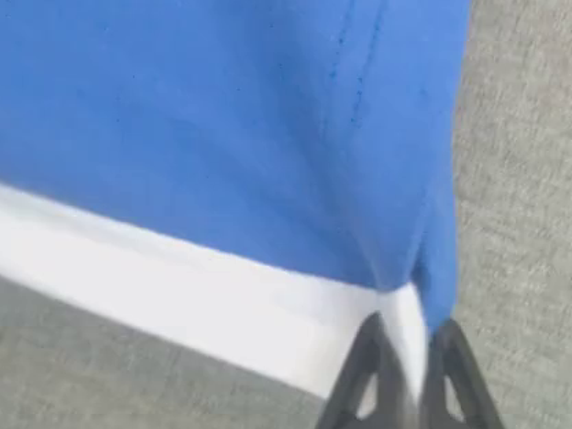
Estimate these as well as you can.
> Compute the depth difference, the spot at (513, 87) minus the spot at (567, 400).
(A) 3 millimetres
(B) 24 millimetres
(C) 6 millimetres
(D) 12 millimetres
B
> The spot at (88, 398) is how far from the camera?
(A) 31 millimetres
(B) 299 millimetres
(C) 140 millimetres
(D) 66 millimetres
C
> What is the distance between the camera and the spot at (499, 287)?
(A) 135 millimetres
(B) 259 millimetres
A
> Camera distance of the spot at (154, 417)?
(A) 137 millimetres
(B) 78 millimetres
A
